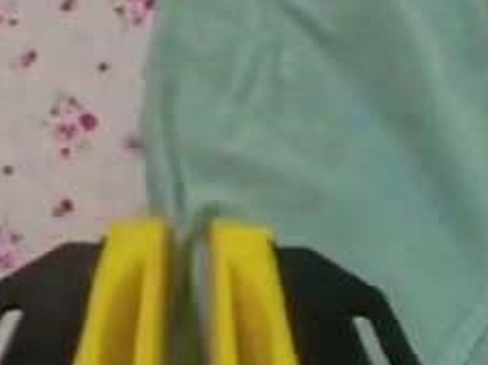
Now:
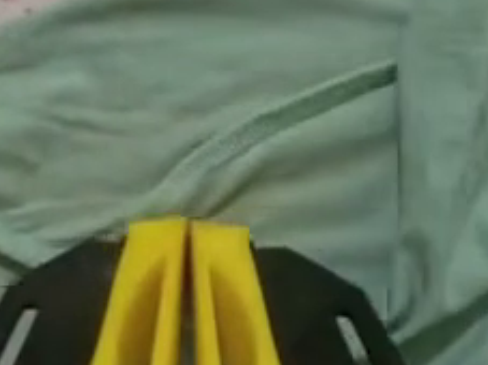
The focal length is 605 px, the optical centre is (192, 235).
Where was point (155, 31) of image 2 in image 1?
out of view
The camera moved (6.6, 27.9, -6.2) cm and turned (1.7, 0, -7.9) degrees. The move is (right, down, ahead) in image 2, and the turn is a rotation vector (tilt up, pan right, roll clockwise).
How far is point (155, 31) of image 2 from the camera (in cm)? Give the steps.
Same point in image 1: out of view, so can't triangulate
Depth: about 21.8 cm
